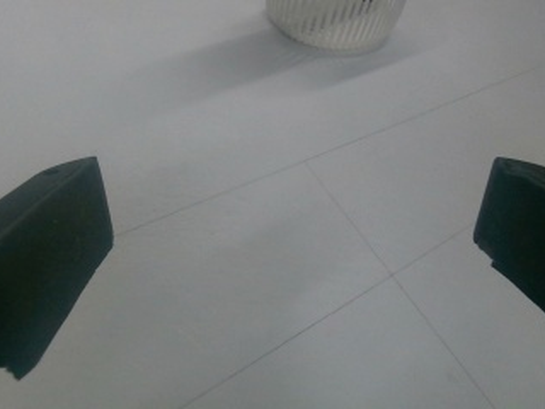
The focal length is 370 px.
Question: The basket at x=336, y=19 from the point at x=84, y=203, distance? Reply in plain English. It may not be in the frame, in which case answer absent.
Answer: The straight-line distance between the basket at x=336, y=19 and the point at x=84, y=203 is 0.279 meters.

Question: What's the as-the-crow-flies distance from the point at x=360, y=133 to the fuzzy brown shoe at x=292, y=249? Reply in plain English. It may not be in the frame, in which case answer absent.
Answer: absent

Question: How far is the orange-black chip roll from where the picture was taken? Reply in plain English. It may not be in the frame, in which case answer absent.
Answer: absent

